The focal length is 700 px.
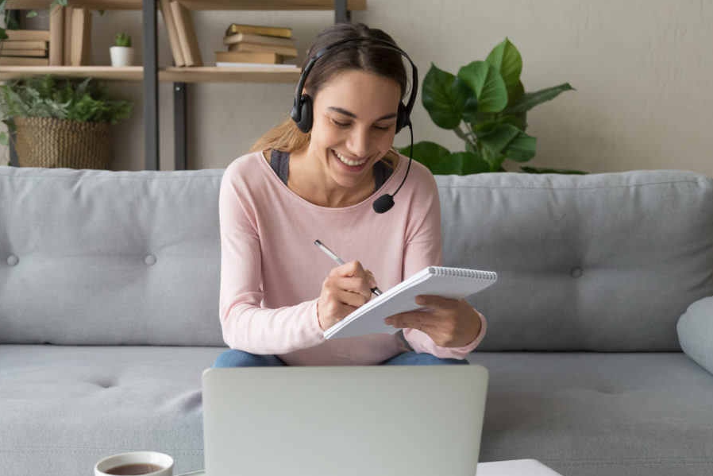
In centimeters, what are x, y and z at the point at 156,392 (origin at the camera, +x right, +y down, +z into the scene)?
(-38, 29, 133)

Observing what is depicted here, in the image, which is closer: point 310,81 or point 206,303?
point 310,81

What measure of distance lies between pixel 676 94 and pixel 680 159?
25cm

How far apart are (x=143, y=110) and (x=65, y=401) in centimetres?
169

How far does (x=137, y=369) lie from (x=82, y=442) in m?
0.32

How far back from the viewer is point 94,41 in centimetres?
280

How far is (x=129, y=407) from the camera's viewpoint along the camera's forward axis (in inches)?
49.3

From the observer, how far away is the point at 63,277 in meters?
1.70

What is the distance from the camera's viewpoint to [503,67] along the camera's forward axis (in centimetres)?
245

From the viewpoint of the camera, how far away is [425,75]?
2768mm

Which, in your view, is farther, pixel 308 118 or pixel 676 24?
pixel 676 24

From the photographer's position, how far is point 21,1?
262 cm

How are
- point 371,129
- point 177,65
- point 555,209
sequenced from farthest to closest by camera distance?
point 177,65, point 555,209, point 371,129

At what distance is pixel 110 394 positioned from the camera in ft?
4.32

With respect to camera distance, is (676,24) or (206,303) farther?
(676,24)

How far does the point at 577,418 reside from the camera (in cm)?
124

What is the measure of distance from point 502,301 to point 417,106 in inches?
52.2

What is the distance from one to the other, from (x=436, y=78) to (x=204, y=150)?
1.02 m

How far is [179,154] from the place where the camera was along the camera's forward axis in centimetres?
278

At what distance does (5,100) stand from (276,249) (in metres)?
1.82

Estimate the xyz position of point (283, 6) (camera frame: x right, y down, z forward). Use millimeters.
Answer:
(-275, -875, 2672)

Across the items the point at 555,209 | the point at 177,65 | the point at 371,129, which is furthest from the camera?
the point at 177,65

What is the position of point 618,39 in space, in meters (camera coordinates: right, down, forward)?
(1.02, -0.77, 2.73)
